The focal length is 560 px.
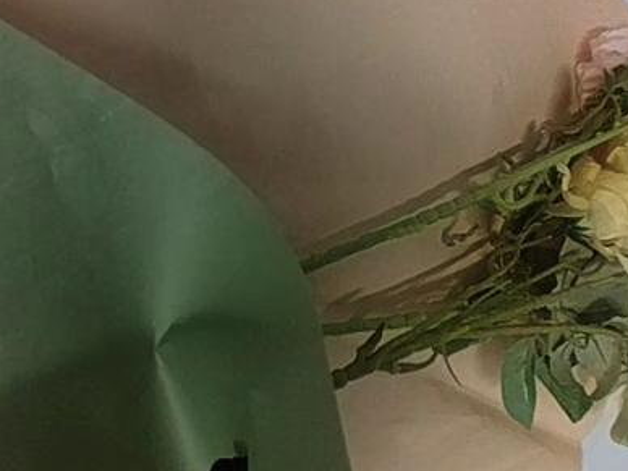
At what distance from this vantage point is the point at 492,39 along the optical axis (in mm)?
249

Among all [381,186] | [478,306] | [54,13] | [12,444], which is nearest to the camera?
[54,13]

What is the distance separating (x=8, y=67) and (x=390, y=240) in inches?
6.21

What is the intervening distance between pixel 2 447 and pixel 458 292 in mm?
200

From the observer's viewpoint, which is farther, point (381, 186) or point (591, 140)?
point (591, 140)

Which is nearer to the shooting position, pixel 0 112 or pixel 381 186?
pixel 0 112

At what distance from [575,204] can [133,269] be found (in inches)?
7.97

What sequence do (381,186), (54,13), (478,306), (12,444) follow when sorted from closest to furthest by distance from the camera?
1. (54,13)
2. (12,444)
3. (381,186)
4. (478,306)

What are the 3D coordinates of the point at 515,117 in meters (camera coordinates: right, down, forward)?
(0.101, -0.057, 0.262)

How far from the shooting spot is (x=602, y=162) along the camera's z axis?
0.26 m

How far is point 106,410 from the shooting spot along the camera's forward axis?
185 mm

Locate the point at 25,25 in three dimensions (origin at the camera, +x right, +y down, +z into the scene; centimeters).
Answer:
(-8.7, -6.4, 14.5)

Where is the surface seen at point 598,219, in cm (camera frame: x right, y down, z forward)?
(14.0, -0.6, 25.0)

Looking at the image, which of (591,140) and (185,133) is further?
(591,140)

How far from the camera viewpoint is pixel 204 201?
0.614ft

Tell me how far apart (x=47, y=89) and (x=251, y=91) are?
0.229 feet

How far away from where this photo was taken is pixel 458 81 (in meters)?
0.24

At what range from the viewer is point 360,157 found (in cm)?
21.3

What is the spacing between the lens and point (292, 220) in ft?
0.66

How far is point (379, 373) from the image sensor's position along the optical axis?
231 mm

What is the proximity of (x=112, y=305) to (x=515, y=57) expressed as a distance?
21.9cm

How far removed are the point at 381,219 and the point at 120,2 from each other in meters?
0.13

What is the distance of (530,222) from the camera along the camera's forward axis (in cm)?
26.5
